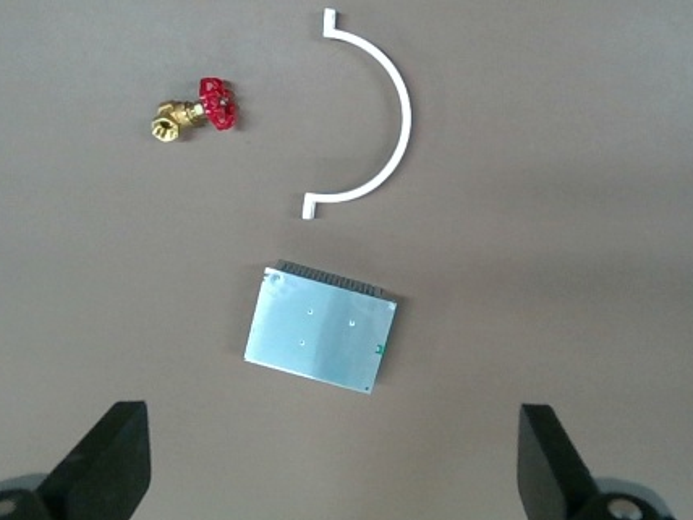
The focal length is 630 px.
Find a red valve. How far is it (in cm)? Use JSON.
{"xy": [214, 96], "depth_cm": 57.4}
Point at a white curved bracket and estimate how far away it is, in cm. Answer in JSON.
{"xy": [332, 33], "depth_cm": 57.5}
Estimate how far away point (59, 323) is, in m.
0.654
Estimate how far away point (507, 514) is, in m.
0.668
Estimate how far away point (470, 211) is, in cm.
61.8
